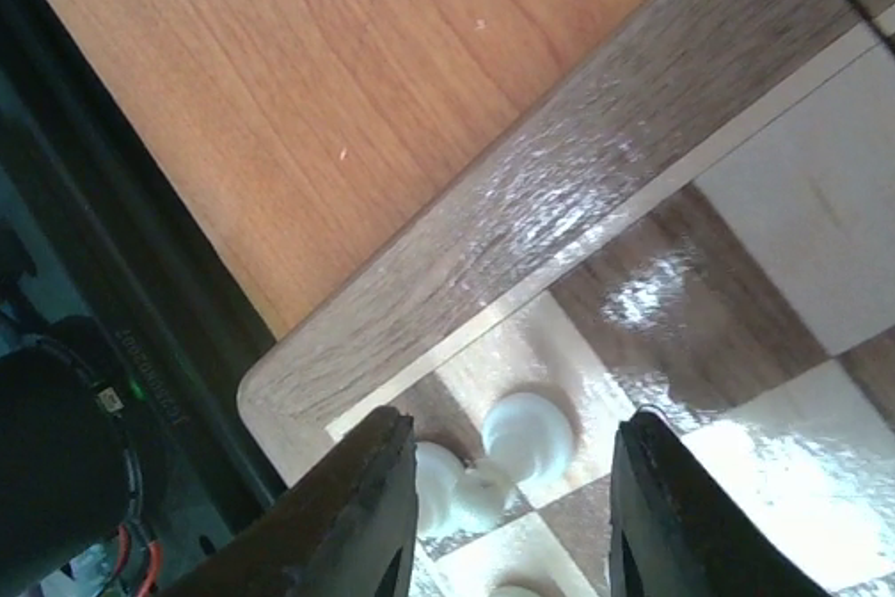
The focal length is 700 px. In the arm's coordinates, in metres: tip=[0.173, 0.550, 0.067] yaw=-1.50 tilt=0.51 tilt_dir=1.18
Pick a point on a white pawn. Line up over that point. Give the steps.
White pawn: at (530, 434)
Going straight down, the gripper lands at: (577, 384)
Error right in the image ≈ -0.008 m
Error up in the image ≈ -0.010 m
Image right, in the arm's axes = (cos(yaw), sin(yaw)) = (cos(-1.50), sin(-1.50)) = (0.071, -0.997)
Image up, in the arm's axes = (-sin(yaw), cos(yaw)) = (0.997, 0.071)
Move = error right × image right + error up × image up = -0.008 × (0.071, -0.997) + (-0.010) × (0.997, 0.071) = (-0.011, 0.007) m
Target = tip + move = (0.173, 0.550) + (-0.011, 0.007) = (0.162, 0.557) m
Length of the move = √((-0.011)² + 0.007²) = 0.013 m
Lined up to begin with (within 0.02 m)? 0.013 < 0.02, so yes
